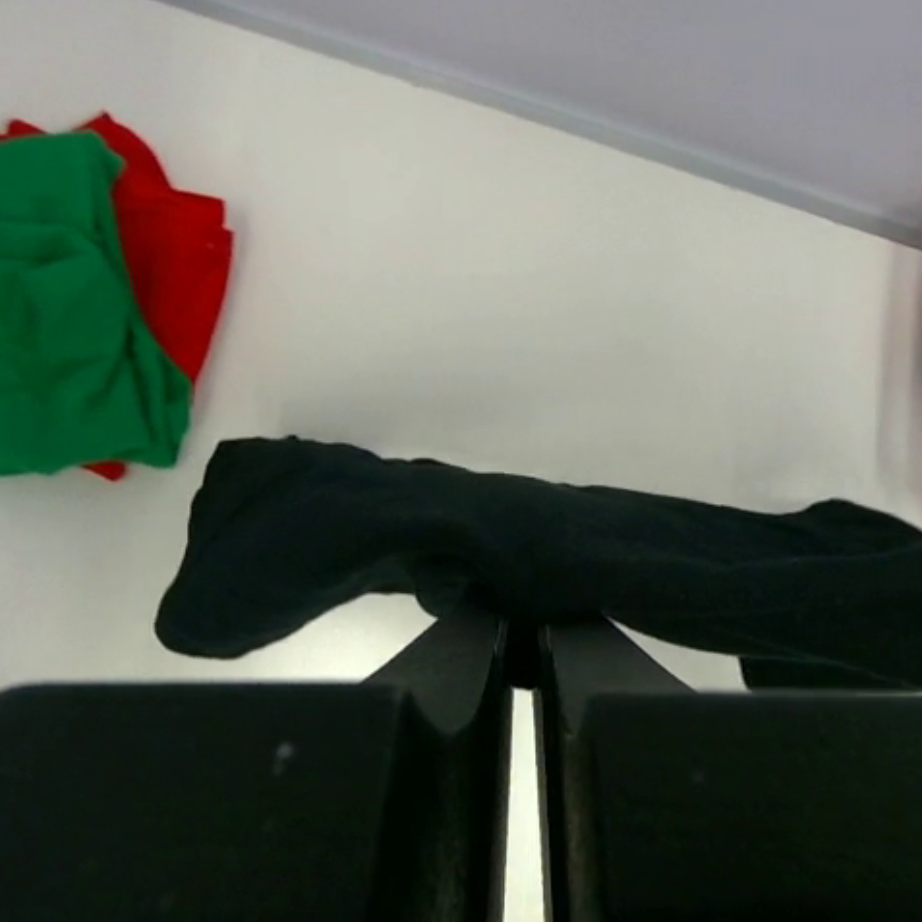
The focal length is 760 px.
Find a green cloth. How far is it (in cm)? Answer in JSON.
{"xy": [43, 372], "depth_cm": 48.4}
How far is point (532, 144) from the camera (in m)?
0.70
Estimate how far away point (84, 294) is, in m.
0.46
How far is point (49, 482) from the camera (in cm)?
51.5
